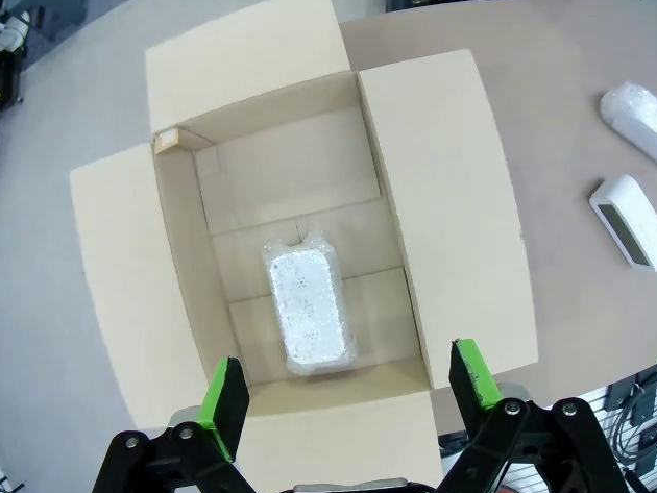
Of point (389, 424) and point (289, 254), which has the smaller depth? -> Point (389, 424)
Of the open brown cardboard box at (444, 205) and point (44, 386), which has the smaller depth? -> The open brown cardboard box at (444, 205)
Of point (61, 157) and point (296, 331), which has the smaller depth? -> Point (296, 331)
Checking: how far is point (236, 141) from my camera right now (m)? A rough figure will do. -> Around 0.49 m
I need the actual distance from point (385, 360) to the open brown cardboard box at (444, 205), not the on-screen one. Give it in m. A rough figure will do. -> Around 0.23 m
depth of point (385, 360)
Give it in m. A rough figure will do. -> Around 0.48 m
